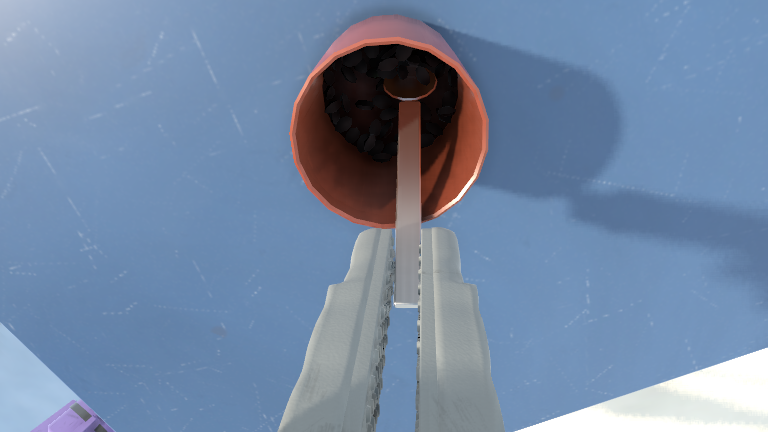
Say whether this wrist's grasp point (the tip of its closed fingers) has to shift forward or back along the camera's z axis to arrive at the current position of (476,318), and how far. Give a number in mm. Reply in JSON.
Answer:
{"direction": "back", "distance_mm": 55}

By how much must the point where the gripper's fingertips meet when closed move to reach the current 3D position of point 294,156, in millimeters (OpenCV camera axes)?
(-39, -32, 9)

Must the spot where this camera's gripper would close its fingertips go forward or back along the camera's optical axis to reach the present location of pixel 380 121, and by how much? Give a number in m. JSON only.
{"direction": "forward", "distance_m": 0.075}

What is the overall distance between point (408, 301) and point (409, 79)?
113 millimetres

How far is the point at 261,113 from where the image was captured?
0.809 ft

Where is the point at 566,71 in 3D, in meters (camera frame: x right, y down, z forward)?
(0.084, -0.067, 0.235)

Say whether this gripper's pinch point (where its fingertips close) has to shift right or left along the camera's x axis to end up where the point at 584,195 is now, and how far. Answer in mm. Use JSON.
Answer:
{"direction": "right", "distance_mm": 96}

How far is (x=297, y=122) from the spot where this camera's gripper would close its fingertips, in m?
0.06

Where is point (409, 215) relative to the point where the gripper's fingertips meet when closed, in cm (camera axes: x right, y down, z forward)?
(0.1, -1.2, 1.3)

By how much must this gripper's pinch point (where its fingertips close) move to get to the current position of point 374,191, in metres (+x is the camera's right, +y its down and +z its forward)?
(-0.012, -0.022, 0.045)

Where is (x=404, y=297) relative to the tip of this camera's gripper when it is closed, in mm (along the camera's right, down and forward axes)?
(-1, 14, -6)

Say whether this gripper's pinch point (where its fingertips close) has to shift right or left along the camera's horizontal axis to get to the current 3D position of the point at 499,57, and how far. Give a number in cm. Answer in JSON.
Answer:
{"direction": "right", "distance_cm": 4.5}

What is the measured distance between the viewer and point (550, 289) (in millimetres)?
290

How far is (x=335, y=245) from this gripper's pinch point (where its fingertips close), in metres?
0.12

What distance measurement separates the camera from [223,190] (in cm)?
26.5

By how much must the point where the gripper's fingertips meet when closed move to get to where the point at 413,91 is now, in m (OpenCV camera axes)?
(0.005, -0.067, 0.060)

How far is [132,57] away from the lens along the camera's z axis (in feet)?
0.77

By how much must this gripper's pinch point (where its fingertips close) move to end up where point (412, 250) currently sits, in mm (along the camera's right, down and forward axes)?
(2, 0, 4)
